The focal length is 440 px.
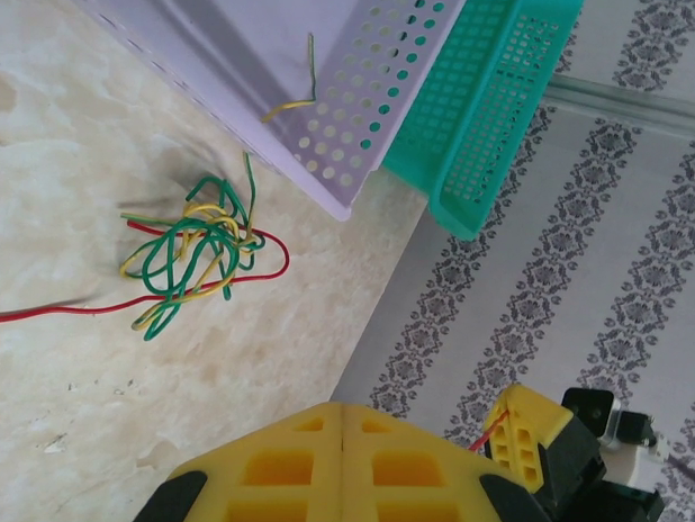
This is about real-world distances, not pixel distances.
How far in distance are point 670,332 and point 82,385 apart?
0.720 metres

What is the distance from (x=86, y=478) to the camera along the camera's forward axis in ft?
1.018

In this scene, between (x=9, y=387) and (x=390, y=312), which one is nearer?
(x=9, y=387)

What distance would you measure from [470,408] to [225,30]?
2.076 feet

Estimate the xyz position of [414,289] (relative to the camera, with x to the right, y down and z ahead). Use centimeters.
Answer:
(11.6, 5.0, 77.0)

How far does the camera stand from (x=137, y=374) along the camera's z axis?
31.3 cm

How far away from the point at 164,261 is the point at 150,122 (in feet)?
0.298

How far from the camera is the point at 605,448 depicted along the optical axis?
32.2 cm

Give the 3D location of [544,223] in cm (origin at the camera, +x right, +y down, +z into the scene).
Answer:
(32.0, -6.1, 72.2)

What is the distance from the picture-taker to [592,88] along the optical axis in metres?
0.714

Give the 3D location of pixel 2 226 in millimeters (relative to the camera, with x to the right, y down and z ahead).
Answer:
(-160, -16, 200)

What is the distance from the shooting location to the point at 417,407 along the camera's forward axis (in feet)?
2.382

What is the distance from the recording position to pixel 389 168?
0.434m

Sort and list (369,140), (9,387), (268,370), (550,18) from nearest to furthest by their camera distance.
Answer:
(9,387) < (369,140) < (268,370) < (550,18)

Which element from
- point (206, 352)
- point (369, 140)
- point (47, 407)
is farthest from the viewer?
point (206, 352)

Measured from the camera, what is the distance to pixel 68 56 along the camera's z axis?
19.5 cm

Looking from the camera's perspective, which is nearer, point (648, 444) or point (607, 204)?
point (648, 444)

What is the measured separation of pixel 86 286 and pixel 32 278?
31 mm

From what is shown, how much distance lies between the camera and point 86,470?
30.7 centimetres

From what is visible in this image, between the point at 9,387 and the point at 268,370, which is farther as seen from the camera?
the point at 268,370

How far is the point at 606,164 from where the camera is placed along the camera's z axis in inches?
27.91

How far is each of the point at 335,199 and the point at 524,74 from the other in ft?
1.447

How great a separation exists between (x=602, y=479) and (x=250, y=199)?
1.041 ft
